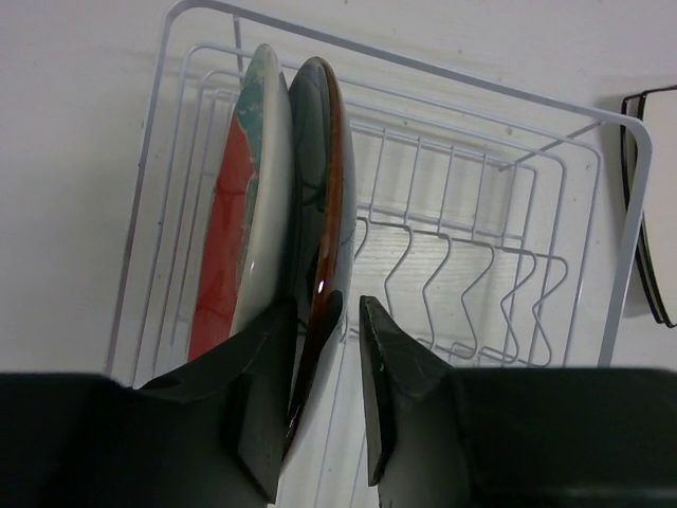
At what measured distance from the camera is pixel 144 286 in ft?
1.052

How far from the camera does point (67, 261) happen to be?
310 millimetres

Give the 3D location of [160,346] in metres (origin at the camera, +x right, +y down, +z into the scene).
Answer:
(-0.143, 0.069, 0.325)

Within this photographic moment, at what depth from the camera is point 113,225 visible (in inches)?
12.36

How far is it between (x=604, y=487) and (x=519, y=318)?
38.1cm

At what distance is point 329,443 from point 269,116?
29.7cm

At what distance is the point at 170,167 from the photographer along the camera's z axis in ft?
1.047

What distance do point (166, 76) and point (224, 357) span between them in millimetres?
298

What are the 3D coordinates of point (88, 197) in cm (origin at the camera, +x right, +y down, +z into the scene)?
(-19.2, -4.7, 31.0)

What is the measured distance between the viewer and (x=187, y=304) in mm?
326

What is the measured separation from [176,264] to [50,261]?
91 mm

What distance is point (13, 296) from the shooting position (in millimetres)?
304

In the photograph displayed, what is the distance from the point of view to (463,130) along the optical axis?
35.7 cm

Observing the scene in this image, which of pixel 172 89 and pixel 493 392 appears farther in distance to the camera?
pixel 172 89

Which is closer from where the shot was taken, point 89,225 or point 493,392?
point 493,392

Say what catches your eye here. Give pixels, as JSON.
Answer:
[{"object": "plate", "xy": [312, 159]}]

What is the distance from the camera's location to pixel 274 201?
0.132 metres

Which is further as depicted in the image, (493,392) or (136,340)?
(136,340)
